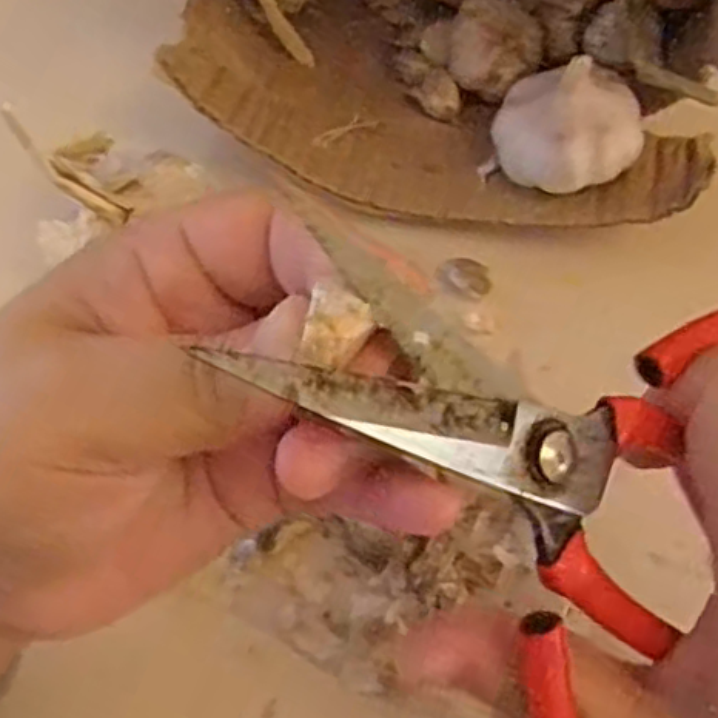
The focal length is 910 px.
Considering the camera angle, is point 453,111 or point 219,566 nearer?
point 219,566

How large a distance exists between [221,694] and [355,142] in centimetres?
22.5

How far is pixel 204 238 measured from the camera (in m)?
0.187

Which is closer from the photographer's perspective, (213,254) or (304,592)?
(213,254)

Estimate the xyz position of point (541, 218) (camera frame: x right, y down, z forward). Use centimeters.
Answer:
(7.3, -5.6, 36.3)

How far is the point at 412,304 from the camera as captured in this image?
16.0 cm

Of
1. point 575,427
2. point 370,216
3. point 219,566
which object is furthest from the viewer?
point 370,216

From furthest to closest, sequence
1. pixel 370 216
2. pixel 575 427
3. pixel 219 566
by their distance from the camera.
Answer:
pixel 370 216 → pixel 219 566 → pixel 575 427

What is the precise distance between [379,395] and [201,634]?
0.561ft

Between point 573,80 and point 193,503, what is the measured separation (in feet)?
0.725

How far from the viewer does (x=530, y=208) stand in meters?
0.364

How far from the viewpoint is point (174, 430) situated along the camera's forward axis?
17.2cm

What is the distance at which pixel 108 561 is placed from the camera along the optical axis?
0.670ft

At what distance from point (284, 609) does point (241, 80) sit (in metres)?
0.219

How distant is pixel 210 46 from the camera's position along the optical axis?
0.384 m

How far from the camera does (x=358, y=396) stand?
152mm

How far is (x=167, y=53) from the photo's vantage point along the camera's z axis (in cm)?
35.7

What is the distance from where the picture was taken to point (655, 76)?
1.138 ft

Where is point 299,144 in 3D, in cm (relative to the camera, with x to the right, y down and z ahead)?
(-2.5, -9.0, 38.0)

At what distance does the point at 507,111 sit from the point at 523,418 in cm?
22.0

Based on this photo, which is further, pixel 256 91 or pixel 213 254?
pixel 256 91

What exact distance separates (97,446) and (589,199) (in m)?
0.250

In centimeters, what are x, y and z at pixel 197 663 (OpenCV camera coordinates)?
(-5.1, 9.7, 29.2)
